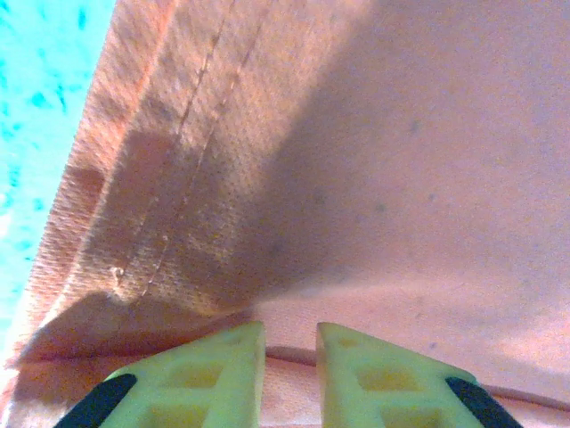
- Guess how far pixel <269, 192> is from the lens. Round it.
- 8 cm
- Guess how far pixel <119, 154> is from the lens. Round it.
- 7 cm
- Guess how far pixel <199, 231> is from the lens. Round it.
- 8 cm
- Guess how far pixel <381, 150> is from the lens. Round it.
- 9 cm
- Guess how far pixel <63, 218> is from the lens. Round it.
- 7 cm
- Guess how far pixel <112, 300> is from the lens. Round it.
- 8 cm
